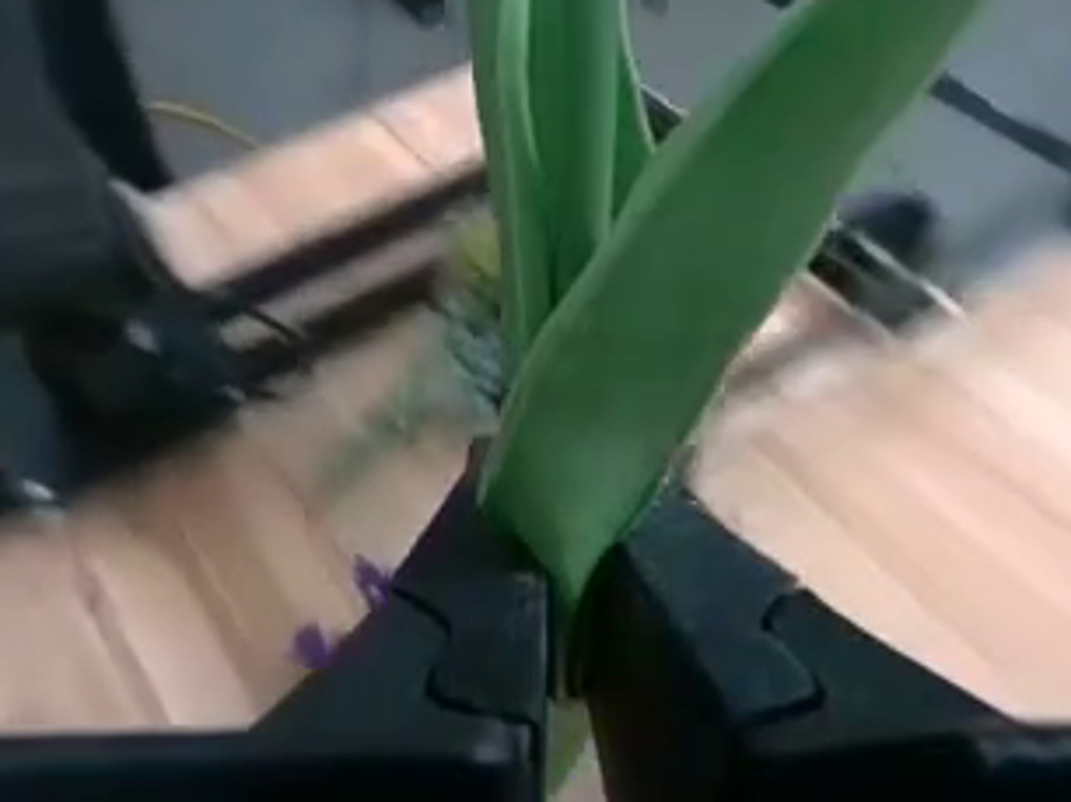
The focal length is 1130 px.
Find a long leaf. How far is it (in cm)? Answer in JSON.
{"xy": [729, 208], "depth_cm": 8.3}
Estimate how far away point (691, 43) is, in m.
2.396
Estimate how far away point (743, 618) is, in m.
0.070
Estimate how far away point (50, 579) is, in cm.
52.5
